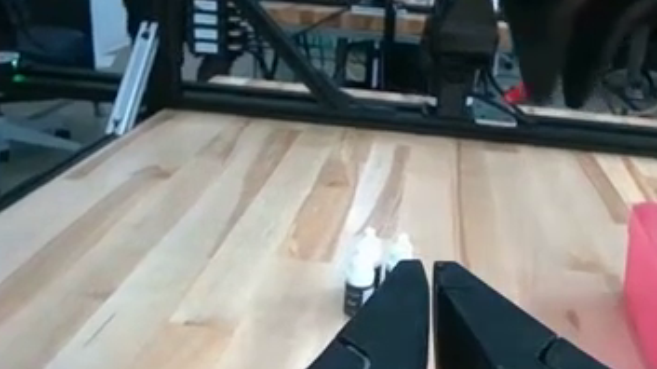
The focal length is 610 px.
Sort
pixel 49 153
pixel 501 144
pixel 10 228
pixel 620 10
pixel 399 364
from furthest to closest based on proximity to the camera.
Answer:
pixel 49 153, pixel 501 144, pixel 10 228, pixel 620 10, pixel 399 364

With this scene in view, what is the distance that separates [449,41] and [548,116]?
0.18 metres

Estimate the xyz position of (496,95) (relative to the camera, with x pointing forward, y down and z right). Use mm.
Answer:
(775, -115, 219)

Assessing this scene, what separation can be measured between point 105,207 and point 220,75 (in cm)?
40.3

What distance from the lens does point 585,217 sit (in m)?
0.54

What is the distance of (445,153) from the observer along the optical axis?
686mm

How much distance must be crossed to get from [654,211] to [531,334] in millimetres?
388

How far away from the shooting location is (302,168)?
62.4 centimetres

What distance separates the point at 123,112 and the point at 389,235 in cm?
37.9

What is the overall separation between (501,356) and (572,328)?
1.158ft

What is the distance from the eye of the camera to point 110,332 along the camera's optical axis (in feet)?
1.22

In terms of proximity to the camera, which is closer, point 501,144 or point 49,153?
point 501,144

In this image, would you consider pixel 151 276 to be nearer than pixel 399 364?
No

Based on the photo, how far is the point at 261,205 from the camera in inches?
21.24

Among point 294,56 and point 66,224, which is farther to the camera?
point 294,56

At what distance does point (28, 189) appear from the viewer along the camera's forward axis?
1.821ft

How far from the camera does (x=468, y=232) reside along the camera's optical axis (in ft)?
1.67

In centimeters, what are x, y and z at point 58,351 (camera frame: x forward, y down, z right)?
(35.4, 9.4, -15.1)

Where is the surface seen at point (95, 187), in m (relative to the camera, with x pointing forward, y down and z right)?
(0.564, 0.003, -0.207)

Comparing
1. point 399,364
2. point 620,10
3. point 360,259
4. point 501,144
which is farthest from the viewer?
point 501,144

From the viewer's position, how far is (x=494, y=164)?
2.165 feet

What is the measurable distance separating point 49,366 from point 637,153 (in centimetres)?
66.0

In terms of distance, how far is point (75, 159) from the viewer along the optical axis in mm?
627
